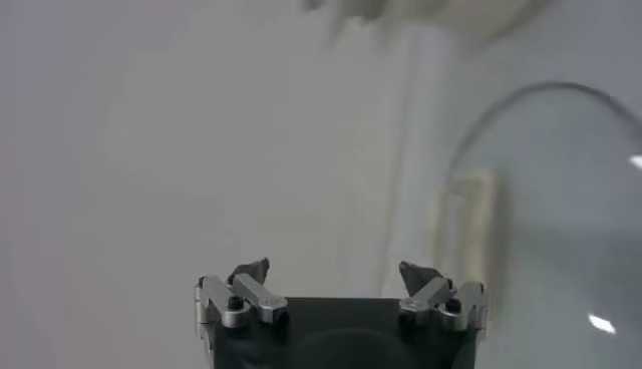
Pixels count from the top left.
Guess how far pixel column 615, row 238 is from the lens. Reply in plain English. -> Pixel column 615, row 238 sits 0.219 m from the camera.
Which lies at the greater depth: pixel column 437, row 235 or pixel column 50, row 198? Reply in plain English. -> Measured from the camera, the farther of pixel column 437, row 235 and pixel column 50, row 198 is pixel column 50, row 198.
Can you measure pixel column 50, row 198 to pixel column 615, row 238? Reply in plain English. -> Straight-line distance, pixel column 50, row 198 to pixel column 615, row 238: 0.798 m.
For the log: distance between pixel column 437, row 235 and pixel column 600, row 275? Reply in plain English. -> Going straight from pixel column 437, row 235 to pixel column 600, row 275 covers 0.233 m.
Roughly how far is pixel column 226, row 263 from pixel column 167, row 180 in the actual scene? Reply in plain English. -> The distance from pixel column 226, row 263 to pixel column 167, row 180 is 0.191 m.
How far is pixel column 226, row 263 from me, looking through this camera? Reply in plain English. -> Pixel column 226, row 263 appears at a camera distance of 0.623 m.
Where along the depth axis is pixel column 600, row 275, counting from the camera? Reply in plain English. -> Looking through the camera, pixel column 600, row 275 is about 0.226 m away.
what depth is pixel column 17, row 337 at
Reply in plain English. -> In camera coordinates, pixel column 17, row 337 has a depth of 0.594 m.
